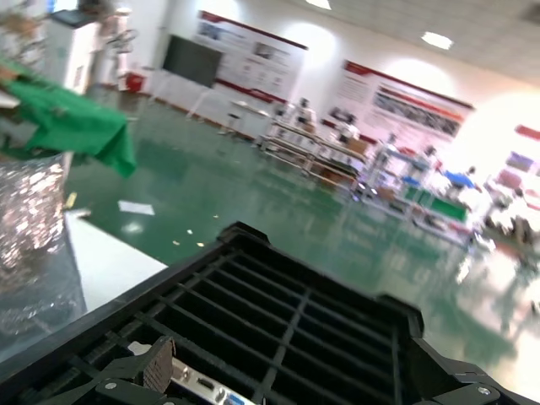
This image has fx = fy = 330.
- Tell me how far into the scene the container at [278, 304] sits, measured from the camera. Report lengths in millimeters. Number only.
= 460
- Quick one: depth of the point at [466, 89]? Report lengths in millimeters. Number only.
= 5849
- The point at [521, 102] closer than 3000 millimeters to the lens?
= no
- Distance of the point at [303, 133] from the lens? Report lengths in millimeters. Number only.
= 6464
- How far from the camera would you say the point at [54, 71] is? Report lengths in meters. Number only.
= 2.698
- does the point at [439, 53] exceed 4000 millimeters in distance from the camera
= yes
